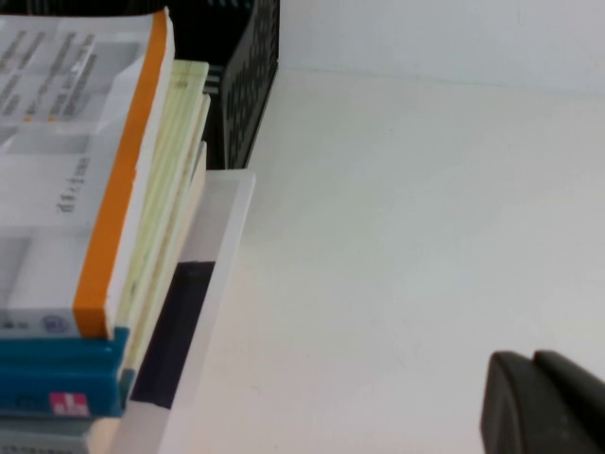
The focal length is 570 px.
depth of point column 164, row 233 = 21.6 cm.
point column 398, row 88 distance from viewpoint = 54.4 cm.
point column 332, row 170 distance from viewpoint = 44.0 cm.
